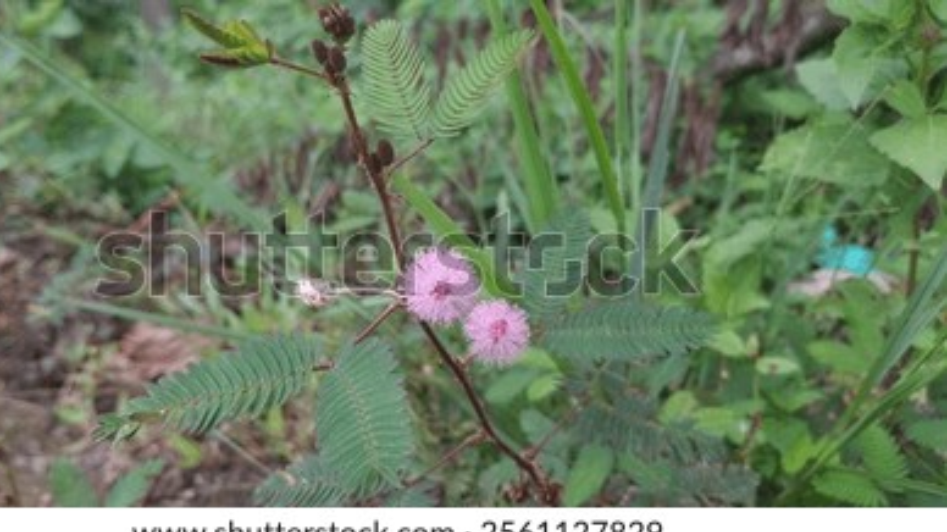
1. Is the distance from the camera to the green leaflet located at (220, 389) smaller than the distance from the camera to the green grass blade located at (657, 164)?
yes
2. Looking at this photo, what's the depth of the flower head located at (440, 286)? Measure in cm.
Roughly 38.4 cm.
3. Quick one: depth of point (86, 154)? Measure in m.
0.713 m from the camera.
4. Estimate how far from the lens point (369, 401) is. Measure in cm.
The depth is 37.3 cm.
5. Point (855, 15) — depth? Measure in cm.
The camera is 46.4 cm from point (855, 15).
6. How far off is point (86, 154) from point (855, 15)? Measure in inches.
I get 13.5 in.
